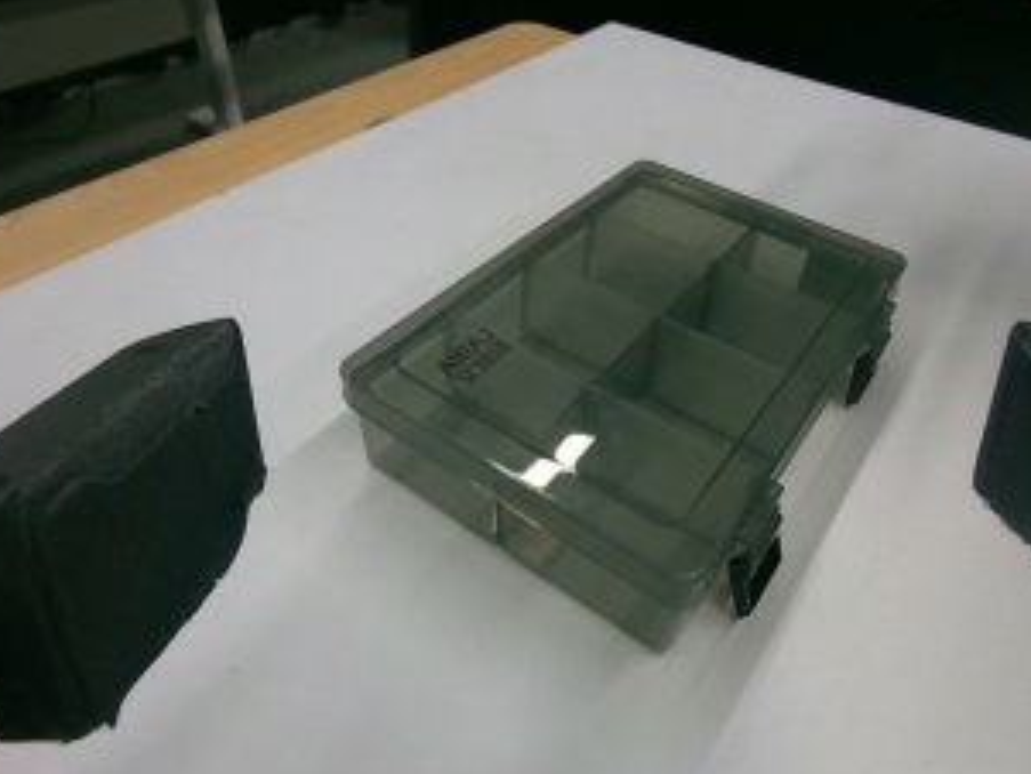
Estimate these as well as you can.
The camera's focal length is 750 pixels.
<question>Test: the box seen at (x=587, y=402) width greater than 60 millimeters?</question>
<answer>yep</answer>
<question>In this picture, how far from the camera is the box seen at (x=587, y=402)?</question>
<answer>approximately 244 millimeters</answer>
